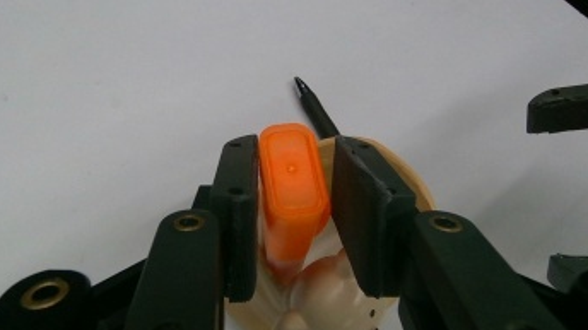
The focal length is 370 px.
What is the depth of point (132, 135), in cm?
22.4
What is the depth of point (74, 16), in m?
0.26
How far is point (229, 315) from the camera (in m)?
0.19
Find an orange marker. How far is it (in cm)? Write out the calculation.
Location: (296, 202)
Edges: (264, 204), (328, 201)
Size in the image = √((328 − 264)² + (204 − 201)²) = 64 px
Actual size ≈ 1.6 cm
Distance from the camera = focal length × actual size ÷ size in the image = 370 × 1.6 ÷ 64 = 9.2 cm
